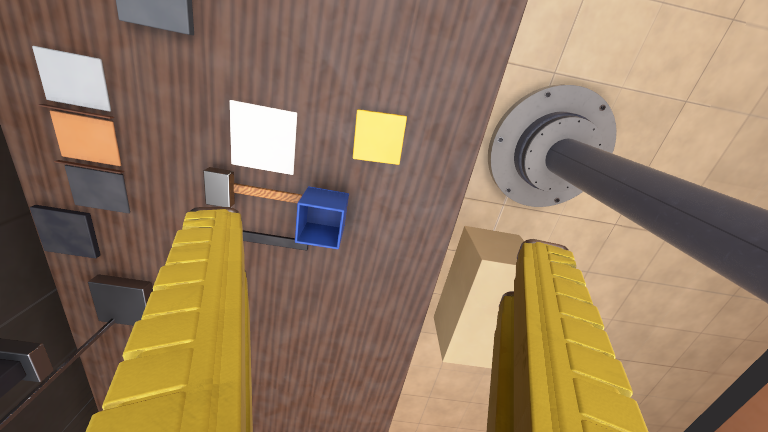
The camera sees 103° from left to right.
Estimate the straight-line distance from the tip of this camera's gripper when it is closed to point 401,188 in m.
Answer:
0.379

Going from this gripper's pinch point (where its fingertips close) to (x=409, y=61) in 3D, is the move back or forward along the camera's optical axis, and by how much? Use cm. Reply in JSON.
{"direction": "forward", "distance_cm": 28.9}

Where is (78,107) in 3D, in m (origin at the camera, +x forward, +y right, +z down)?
(0.460, -0.460, -0.163)

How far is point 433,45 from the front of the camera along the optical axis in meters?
0.425

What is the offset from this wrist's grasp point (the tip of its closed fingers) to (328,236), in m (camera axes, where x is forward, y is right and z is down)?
(0.363, -0.090, 0.012)

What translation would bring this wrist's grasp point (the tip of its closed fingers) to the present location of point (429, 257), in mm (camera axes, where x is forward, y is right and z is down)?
(431, 88, 56)

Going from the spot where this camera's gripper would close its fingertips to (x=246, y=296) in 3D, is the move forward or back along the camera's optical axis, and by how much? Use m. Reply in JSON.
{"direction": "back", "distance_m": 0.018}

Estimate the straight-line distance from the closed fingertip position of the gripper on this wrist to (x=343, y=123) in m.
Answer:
0.370

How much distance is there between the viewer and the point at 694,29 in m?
1.190

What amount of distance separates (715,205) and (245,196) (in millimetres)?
951

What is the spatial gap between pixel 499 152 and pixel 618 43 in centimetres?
59.7

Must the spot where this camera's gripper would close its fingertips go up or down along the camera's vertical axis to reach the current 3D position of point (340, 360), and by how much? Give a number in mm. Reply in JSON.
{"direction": "down", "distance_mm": 307}

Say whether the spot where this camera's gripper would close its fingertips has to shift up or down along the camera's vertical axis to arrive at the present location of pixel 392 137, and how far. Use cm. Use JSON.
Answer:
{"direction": "up", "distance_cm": 14.3}

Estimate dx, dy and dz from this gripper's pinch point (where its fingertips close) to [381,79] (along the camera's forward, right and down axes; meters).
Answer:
(0.299, -0.002, -0.221)

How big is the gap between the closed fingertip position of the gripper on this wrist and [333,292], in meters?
0.495

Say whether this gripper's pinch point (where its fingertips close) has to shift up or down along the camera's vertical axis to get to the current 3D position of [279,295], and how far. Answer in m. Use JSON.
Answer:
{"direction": "down", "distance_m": 0.138}

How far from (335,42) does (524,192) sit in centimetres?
125.0

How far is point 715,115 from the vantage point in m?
1.329

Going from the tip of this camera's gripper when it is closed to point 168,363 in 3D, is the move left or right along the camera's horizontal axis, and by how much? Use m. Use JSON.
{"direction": "left", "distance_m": 0.042}

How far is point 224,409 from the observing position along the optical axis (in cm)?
5.8
